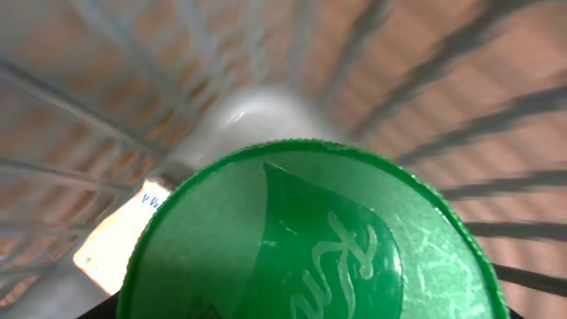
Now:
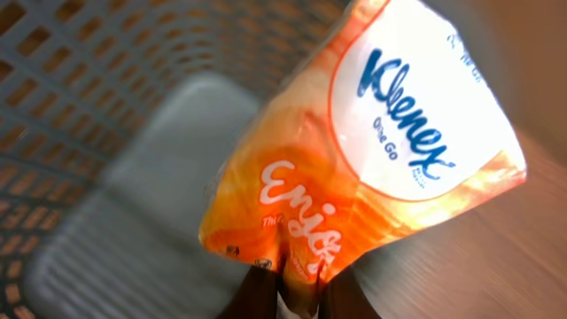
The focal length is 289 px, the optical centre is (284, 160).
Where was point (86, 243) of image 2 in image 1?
out of view
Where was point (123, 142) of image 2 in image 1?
[114, 200]
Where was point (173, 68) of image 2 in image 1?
[211, 80]
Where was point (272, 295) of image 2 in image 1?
on the gripper
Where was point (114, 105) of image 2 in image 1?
[91, 153]
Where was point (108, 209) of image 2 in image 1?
[80, 308]
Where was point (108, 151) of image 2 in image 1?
[84, 219]
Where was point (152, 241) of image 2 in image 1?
out of view
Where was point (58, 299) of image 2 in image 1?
out of view
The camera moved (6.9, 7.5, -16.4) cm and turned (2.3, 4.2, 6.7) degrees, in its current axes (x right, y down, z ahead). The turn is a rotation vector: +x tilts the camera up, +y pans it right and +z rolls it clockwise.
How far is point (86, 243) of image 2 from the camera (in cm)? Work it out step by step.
Same point in image 1: out of view, so can't triangulate
Depth ≈ 35.0 cm
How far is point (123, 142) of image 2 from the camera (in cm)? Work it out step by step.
Same point in image 1: (114, 200)
Lens distortion: small
With the camera's turn undone = (114, 200) rotated by (-2.3, -4.2, -6.7) degrees = (90, 236)
Disparity in y = 236 - 142 = 94 px
Pixels from centre = 236 - 160 = 76 px
Depth = (focal length * move down - pixels from centre * move ahead) / disparity = (289 * 7.5 - 76 * (-16.4)) / 94 = (2167.5 - (-1246.4)) / 94 = 3413.9 / 94 = 36.3 cm
